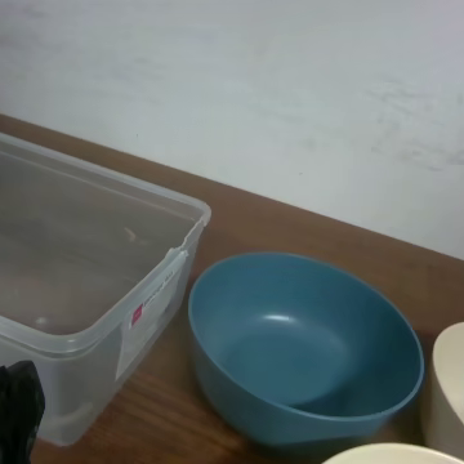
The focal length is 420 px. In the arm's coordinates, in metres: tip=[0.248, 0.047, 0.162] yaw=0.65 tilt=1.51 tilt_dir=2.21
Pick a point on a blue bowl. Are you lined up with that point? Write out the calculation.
Blue bowl: at (308, 362)
Going straight down, the gripper lands: below the picture
Error right in the picture ≈ 0.092 m
Error up in the picture ≈ 0.190 m
Picture right, in the arm's axes = (cos(yaw), sin(yaw)) = (cos(0.65), sin(0.65)) = (0.796, 0.605)
Picture up, in the arm's axes = (-sin(yaw), cos(yaw)) = (-0.605, 0.796)
Move = error right · picture right + error up · picture up = 0.092 · (0.796, 0.605) + 0.190 · (-0.605, 0.796) = (-0.042, 0.207) m
New position = tip + move = (0.248, 0.047) + (-0.042, 0.207) = (0.206, 0.254) m
Distance to move = √((-0.042)² + 0.207²) = 0.211 m
Lined up (within 0.02 m)? 0.211 ≥ 0.02, so no
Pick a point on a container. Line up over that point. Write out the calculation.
Container: at (57, 295)
Going straight down, the gripper lands: below the picture
Error right in the picture ≈ -0.127 m
Error up in the picture ≈ 0.221 m
Picture right, in the arm's axes = (cos(yaw), sin(yaw)) = (cos(0.65), sin(0.65)) = (0.796, 0.605)
Picture up, in the arm's axes = (-sin(yaw), cos(yaw)) = (-0.605, 0.796)
Move = error right · picture right + error up · picture up = -0.127 · (0.796, 0.605) + 0.221 · (-0.605, 0.796) = (-0.235, 0.099) m
New position = tip + move = (0.248, 0.047) + (-0.235, 0.099) = (0.013, 0.146) m
Distance to move = √((-0.235)² + 0.099²) = 0.255 m
Lined up before the move (within 0.02 m)? 0.255 ≥ 0.02, so no
